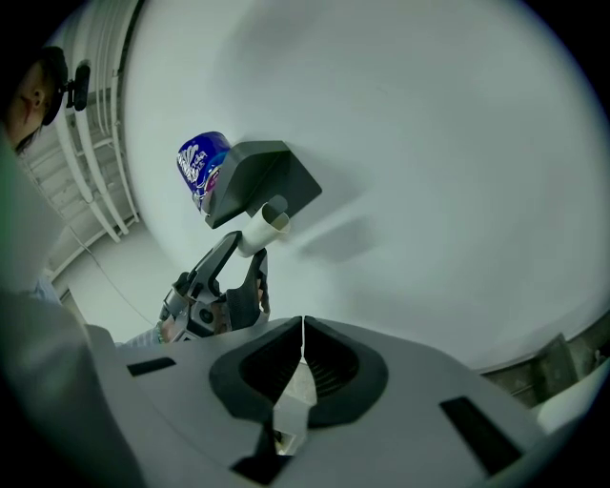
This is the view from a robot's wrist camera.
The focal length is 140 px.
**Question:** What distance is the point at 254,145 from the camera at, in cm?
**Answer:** Roughly 13.7 cm.

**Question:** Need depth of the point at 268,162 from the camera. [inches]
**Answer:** Depth: 7.4 in.

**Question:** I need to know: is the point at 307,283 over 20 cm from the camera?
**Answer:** Yes.

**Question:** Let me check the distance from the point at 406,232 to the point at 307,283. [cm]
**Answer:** Straight line: 24.7 cm.

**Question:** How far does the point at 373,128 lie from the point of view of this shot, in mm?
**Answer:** 127 mm or so.

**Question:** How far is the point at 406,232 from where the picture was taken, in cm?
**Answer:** 17.7 cm.

